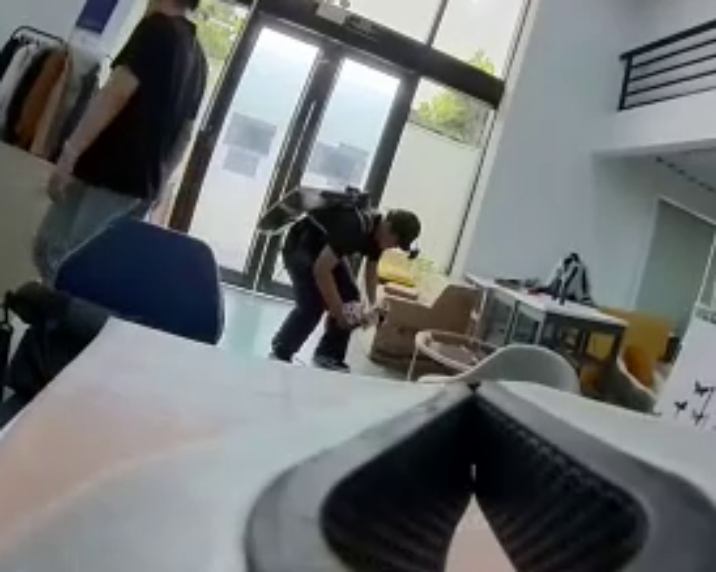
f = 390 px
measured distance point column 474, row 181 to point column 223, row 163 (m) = 2.4
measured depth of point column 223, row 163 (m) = 3.6
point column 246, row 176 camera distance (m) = 3.6
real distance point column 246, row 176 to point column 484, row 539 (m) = 3.6
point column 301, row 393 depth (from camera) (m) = 0.6
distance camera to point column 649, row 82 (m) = 3.0
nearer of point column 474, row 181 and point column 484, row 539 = point column 484, row 539
